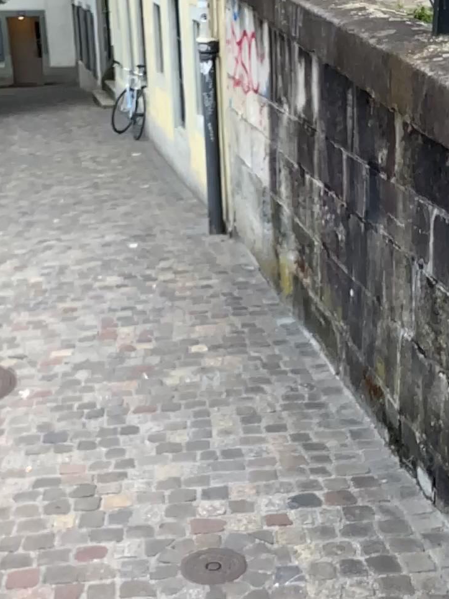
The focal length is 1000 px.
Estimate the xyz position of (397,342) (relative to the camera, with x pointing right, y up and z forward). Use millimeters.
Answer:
(591, -148, 3411)

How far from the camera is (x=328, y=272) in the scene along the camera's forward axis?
436 centimetres

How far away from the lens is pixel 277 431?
3802 mm

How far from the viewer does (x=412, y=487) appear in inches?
129

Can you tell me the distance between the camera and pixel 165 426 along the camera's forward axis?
3897mm

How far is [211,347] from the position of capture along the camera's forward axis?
4785 millimetres

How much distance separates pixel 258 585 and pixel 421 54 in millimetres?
1557

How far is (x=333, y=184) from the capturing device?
4.10 metres

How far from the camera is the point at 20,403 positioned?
422 cm

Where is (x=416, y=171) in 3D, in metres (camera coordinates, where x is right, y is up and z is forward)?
(0.59, 0.40, 3.08)

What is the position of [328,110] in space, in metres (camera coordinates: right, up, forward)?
(0.43, 0.78, 4.11)

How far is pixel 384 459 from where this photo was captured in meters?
3.49

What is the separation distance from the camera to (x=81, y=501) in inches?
130
